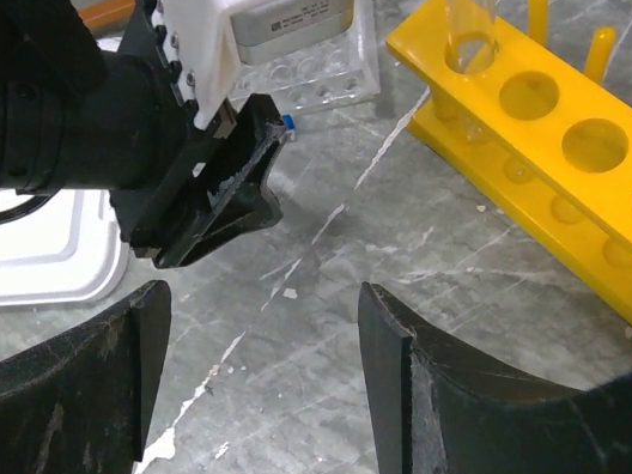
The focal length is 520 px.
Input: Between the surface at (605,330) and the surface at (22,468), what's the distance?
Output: The vector from the surface at (605,330) to the surface at (22,468) has a length of 26.8 centimetres.
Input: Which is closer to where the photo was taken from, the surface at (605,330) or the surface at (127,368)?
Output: Between the surface at (605,330) and the surface at (127,368), the one closer to the camera is the surface at (127,368).
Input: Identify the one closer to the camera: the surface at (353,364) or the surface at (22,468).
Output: When the surface at (353,364) and the surface at (22,468) are compared by distance to the camera, the closer is the surface at (22,468).
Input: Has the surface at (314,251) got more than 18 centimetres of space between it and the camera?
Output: yes
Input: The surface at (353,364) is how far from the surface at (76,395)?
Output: A straight line from the surface at (76,395) to the surface at (353,364) would be 23.0 centimetres long.
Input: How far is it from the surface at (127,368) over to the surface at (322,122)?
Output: Going straight from the surface at (127,368) to the surface at (322,122) covers 26.2 centimetres.
